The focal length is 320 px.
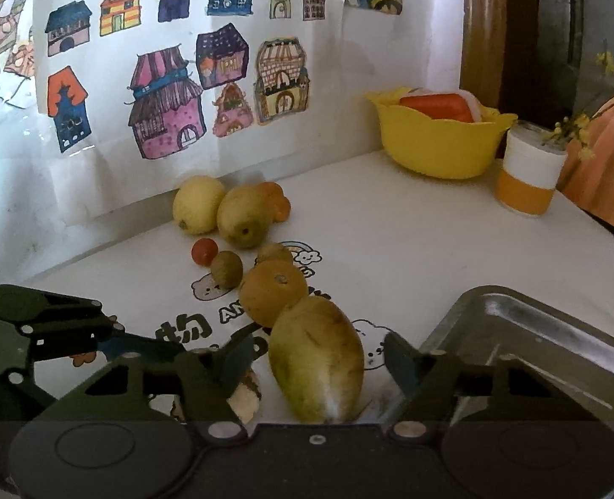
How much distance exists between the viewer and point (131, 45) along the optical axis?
216 millimetres

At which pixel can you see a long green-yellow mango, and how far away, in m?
(316, 364), 0.145 m

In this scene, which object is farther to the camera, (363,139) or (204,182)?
(363,139)

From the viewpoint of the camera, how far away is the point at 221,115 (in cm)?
30.8

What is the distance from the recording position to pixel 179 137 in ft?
0.97

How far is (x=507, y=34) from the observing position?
344 millimetres

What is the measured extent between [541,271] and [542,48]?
1.817ft

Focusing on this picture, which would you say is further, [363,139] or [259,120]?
[363,139]

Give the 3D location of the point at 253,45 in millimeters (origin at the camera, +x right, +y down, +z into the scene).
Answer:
(-60, -223, 291)

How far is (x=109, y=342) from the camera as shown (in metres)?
0.16

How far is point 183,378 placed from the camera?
0.248 ft

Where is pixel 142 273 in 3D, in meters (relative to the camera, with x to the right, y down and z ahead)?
(-0.155, 0.021, 0.268)

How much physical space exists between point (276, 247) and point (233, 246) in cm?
6.1

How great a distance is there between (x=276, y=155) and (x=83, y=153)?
234 millimetres

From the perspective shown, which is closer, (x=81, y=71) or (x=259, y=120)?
(x=81, y=71)

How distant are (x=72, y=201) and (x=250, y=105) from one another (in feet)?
0.71

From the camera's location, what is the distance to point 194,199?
0.29 metres

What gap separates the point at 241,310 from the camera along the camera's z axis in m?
0.23

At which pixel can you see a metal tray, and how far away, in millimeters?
[547, 331], 186 millimeters
